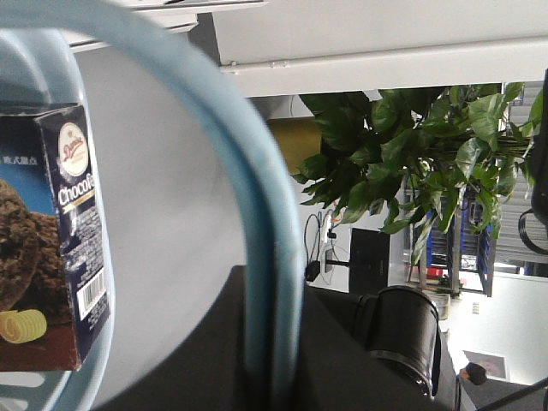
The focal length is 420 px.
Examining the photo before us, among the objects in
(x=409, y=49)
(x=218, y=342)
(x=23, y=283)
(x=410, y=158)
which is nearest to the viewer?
(x=218, y=342)

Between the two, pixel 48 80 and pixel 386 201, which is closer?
pixel 48 80

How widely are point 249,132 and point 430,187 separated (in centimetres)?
186.7

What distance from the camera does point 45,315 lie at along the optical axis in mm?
203

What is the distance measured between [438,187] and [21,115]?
1771 mm

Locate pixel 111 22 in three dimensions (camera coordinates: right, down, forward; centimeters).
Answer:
(-2.8, -3.1, 7.9)

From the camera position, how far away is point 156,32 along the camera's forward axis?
7.8cm

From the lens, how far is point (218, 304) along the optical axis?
0.298ft

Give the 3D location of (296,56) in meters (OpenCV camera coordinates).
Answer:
(0.116, -0.456, 1.438)

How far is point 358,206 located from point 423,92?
19.62 inches

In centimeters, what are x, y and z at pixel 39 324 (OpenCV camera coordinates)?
(-10.6, 6.4, 20.3)

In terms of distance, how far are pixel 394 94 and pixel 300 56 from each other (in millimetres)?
402

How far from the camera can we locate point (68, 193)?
20.3 cm

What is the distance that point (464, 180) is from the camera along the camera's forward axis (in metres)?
1.443

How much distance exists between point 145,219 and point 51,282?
1233 millimetres

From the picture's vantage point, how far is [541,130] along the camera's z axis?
0.900 feet

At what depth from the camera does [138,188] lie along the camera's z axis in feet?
4.467

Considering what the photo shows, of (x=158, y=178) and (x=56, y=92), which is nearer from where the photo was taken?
(x=56, y=92)

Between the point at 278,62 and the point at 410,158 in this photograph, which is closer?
the point at 278,62

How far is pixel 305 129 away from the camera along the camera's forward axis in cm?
189.5

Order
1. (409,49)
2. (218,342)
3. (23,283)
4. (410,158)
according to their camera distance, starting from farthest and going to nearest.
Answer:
(410,158), (409,49), (23,283), (218,342)

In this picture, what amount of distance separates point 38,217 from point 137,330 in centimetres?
130.4

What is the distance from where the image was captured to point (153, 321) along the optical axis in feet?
4.765
